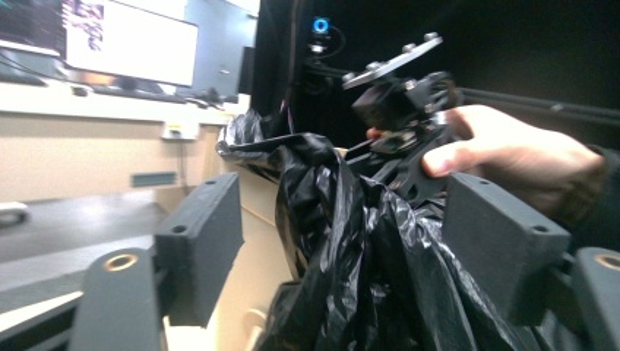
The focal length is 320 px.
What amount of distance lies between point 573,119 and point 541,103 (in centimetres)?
9.7

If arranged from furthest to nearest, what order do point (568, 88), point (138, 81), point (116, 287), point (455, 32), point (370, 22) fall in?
1. point (138, 81)
2. point (370, 22)
3. point (455, 32)
4. point (568, 88)
5. point (116, 287)

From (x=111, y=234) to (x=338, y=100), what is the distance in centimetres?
139.8

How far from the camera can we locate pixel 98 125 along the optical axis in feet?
4.311

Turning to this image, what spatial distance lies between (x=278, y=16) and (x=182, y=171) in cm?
90.6

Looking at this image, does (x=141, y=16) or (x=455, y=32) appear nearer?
(x=455, y=32)

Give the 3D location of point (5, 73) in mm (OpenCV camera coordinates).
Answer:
(-1299, -432, 1342)

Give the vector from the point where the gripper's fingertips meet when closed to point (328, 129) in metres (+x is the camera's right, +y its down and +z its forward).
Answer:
(0.080, -0.246, 1.533)

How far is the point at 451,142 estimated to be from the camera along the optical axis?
0.234 meters

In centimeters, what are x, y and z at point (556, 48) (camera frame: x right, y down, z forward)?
(75.0, -38.7, 96.1)

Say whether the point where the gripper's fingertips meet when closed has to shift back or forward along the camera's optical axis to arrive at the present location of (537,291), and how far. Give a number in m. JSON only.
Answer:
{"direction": "back", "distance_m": 0.038}

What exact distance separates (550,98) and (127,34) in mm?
1864

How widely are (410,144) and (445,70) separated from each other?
1107 millimetres

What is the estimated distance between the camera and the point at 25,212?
5.569ft

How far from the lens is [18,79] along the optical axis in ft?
4.325

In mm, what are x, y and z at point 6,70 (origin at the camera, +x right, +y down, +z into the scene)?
(-1346, -463, 1397)

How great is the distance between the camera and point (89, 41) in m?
1.518

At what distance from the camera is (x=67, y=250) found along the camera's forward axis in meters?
1.491

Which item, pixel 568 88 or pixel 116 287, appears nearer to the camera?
pixel 116 287

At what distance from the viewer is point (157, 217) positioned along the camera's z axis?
6.511 feet

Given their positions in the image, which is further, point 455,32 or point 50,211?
point 50,211

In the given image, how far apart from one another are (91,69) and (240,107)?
31.80 inches

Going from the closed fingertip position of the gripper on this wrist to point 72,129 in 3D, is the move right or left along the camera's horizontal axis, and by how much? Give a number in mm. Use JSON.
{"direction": "left", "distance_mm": 962}

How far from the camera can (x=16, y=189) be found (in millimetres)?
1204

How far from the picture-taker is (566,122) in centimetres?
94.4

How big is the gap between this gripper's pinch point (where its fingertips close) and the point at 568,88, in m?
1.158

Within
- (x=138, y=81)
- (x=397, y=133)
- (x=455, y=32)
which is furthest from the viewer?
(x=138, y=81)
